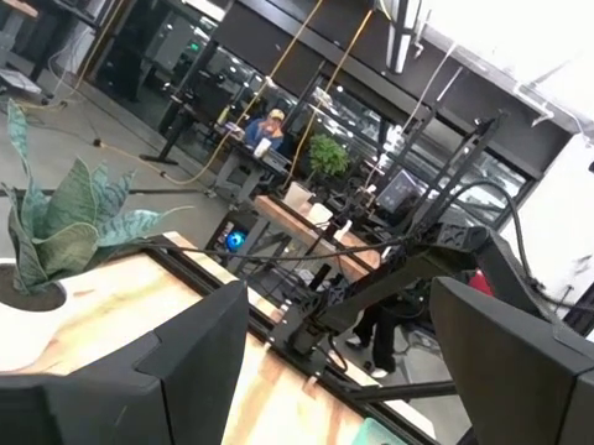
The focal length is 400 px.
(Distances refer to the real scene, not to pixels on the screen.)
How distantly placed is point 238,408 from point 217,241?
2.268m

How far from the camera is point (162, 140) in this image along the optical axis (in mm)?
4710

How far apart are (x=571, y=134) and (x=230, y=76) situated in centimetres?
374.6

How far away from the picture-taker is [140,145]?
4581mm

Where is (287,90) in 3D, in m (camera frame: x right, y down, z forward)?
(-0.103, -1.454, 4.440)

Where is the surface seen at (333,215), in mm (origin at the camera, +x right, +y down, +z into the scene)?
(212, -39, 2331)

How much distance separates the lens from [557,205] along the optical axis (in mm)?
4083

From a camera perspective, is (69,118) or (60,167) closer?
(60,167)

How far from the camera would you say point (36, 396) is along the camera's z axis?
0.035m

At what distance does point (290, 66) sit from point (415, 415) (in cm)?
416.8

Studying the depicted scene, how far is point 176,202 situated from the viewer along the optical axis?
151.36 inches

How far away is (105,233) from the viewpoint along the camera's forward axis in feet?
1.378

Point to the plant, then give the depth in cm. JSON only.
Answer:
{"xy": [37, 247], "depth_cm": 37.4}

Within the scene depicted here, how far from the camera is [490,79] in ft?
14.338

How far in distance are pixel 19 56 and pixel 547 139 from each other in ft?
18.017

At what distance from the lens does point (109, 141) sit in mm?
4107

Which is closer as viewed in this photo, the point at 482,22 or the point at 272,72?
the point at 482,22

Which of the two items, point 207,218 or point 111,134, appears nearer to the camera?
point 207,218
